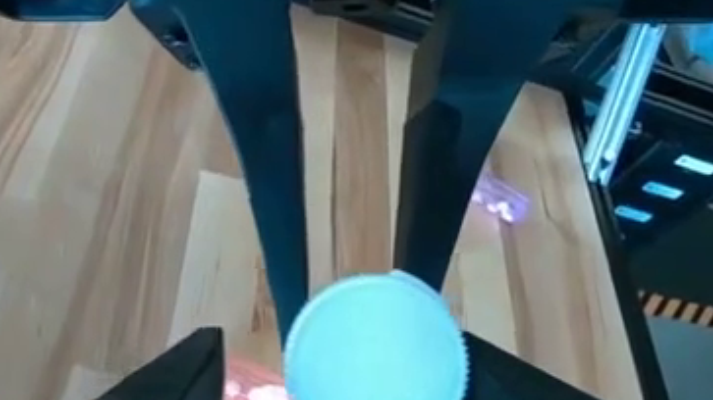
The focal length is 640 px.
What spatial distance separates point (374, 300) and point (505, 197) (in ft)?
1.380

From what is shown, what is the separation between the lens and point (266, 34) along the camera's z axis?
13.0 centimetres

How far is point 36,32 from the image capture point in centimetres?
41.2

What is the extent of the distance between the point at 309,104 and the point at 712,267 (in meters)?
1.972

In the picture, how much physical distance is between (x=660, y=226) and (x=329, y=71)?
458 millimetres

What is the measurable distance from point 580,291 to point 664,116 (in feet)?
0.863

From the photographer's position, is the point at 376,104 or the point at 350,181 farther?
the point at 376,104

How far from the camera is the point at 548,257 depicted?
0.481m

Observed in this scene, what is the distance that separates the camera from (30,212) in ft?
1.094

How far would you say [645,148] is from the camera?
671 mm

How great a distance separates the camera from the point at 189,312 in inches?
13.30

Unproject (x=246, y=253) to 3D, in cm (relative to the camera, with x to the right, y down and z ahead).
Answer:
(-6.6, 3.2, 37.6)

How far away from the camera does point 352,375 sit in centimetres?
8.3

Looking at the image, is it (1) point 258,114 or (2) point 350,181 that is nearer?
(1) point 258,114

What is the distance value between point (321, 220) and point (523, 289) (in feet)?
0.495

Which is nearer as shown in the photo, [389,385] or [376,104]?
[389,385]

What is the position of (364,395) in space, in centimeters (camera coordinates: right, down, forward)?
(0.1, 2.6, 8.4)

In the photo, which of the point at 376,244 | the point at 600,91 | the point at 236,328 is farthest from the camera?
the point at 600,91

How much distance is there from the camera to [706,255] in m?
2.092

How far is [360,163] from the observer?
46.0 cm

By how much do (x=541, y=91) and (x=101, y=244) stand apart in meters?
0.427

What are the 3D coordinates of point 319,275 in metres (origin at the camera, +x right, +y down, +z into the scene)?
(-0.024, 0.047, 0.388)

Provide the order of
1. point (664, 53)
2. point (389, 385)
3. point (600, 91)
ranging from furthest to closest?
point (664, 53), point (600, 91), point (389, 385)
